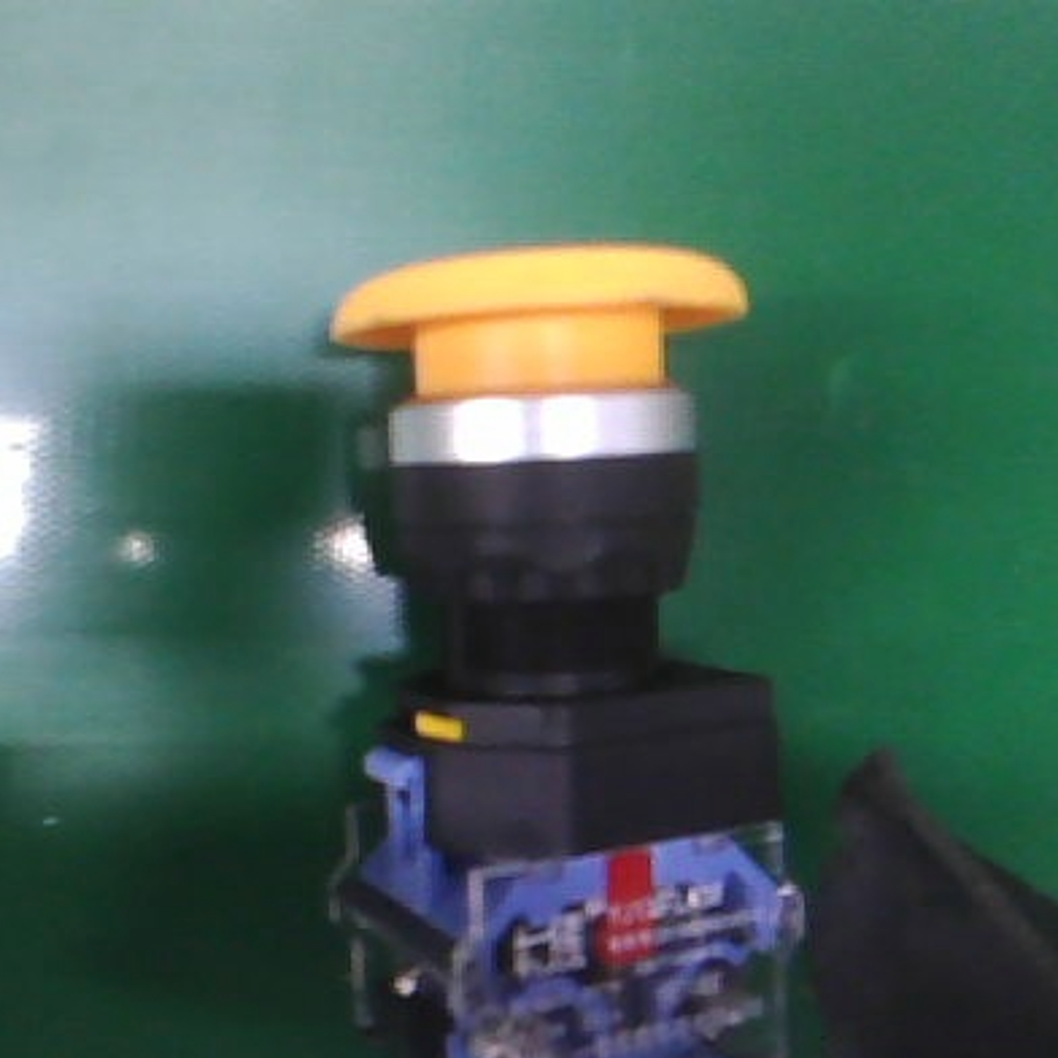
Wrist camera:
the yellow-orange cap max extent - 1.6 inches
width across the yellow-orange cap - 0.5 inches
